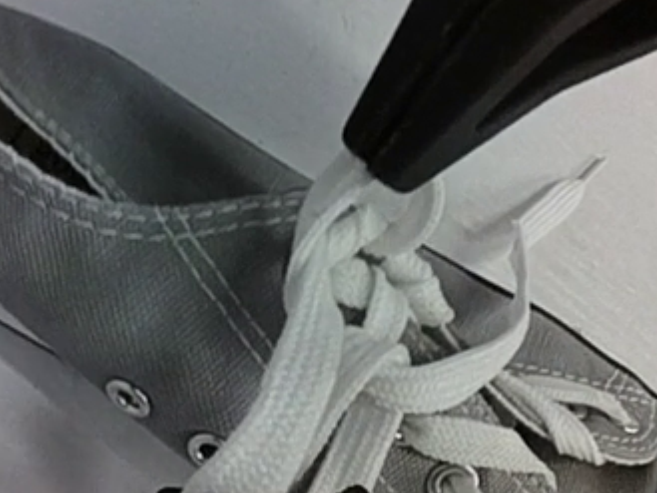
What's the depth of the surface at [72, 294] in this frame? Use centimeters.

10.5 cm

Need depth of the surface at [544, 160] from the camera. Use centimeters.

21.8 cm

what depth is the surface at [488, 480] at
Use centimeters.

12.2 cm

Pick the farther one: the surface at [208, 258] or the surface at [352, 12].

the surface at [352, 12]

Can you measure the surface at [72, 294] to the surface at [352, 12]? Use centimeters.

14.4 cm

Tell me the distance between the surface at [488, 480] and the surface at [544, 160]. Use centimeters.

12.7 cm

